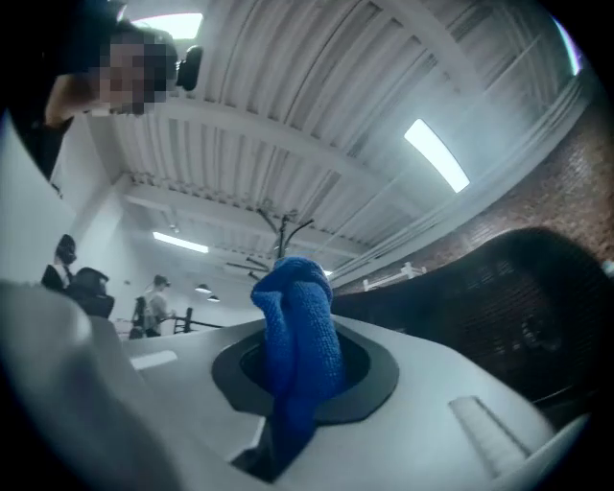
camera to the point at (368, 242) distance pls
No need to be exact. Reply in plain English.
3.3 metres from the camera.

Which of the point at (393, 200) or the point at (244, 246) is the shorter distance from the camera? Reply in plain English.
The point at (393, 200) is the nearer one.

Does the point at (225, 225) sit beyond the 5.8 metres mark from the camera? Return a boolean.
False

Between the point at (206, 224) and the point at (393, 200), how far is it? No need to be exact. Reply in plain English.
About 3.6 metres apart.

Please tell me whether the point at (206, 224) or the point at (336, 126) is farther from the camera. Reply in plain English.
the point at (206, 224)

